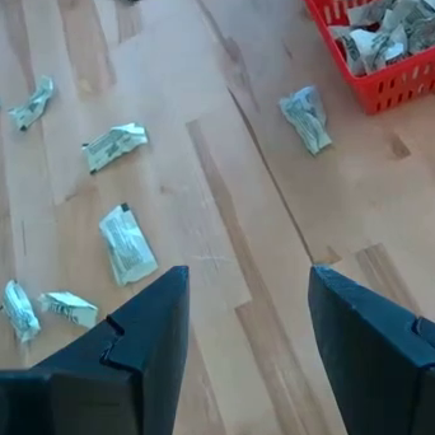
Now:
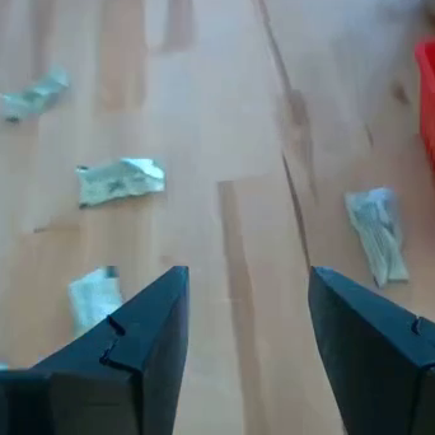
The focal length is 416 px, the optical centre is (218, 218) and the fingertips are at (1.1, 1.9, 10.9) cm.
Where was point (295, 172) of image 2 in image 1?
[240, 97]
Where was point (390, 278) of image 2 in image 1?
[320, 147]
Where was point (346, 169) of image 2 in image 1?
[276, 83]
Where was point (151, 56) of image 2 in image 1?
[113, 48]
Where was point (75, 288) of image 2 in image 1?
[104, 224]
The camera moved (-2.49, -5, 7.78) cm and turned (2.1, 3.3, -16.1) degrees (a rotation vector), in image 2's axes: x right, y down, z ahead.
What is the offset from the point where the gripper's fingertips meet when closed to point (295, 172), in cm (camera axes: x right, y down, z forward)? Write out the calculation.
Same point in image 1: (240, 97)
Lens distortion: small
With the camera's turn undone = (240, 97) rotated by (-2.1, -3.3, 16.1) degrees = (246, 121)
Parallax in y = 121 − 172 = -51 px
Pixels from centre = 121 − 218 = -97 px
Depth = (focal length × move down − pixels from centre × move ahead) / parallax = (416 × (-5) − (-97) × 7.78) / (-51) = (-2080 − (-754.66)) / (-51) = -1325.34 / (-51) = 26.0 cm
Right of the camera = (x − centre x) × depth / focal length = (295 − 218) × 26.0 / 416 = 4.8 cm
Down from the camera = (y − centre y) × depth / focal length = (172 − 218) × 26.0 / 416 = -2.9 cm
From the fingertips = (right, down, depth) − fingertips = (4.8, -2.9, 26.0) − (1.1, 1.9, 10.9) = (3.7, -4.8, 15.1) cm
If I closed now, would that point be between the fingertips? no
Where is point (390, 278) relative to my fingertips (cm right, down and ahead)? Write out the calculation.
Same point in image 1: (320, 147)
Lens distortion: small
With the camera's turn undone = (320, 147) rotated by (-2.1, -3.3, 16.1) degrees = (308, 190)
Parallax in y = 190 − 278 = -88 px
Pixels from centre = 190 − 218 = -28 px
Depth = (focal length × move down − pixels from centre × move ahead) / parallax = (416 × (-5) − (-28) × 7.78) / (-88) = (-2080 − (-217.84)) / (-88) = -1862.16 / (-88) = 21.2 cm
Right of the camera = (x − centre x) × depth / focal length = (390 − 218) × 21.2 / 416 = 8.8 cm
Down from the camera = (y − centre y) × depth / focal length = (278 − 218) × 21.2 / 416 = 3.1 cm
From the fingertips = (right, down, depth) − fingertips = (8.8, 3.1, 21.2) − (1.1, 1.9, 10.9) = (7.7, 1.2, 10.3) cm
If I closed now, would that point be between the fingertips? no
